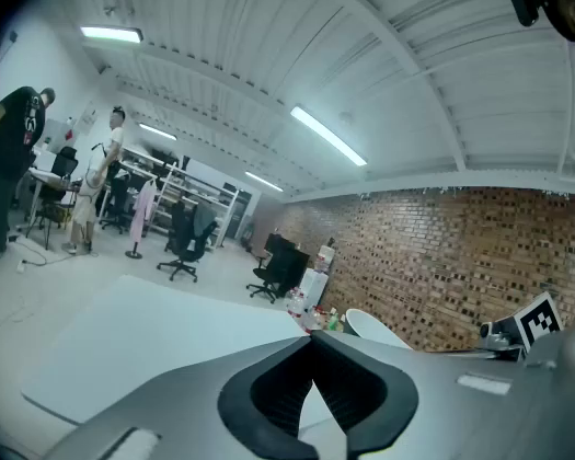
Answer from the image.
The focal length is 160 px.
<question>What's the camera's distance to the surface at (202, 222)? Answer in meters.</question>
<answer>I'd estimate 2.17m.</answer>
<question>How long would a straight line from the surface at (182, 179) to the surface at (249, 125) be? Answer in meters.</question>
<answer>I get 2.63m.</answer>
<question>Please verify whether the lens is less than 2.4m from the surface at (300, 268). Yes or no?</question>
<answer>No</answer>
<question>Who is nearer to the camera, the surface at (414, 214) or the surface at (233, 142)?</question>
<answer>It's the surface at (414, 214).</answer>
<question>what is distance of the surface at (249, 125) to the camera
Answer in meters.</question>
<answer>2.89m.</answer>
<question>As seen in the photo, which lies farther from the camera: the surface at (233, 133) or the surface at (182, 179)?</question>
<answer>The surface at (182, 179) is the more distant one.</answer>
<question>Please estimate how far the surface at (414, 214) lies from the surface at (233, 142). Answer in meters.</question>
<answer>Looks like 4.00m.</answer>
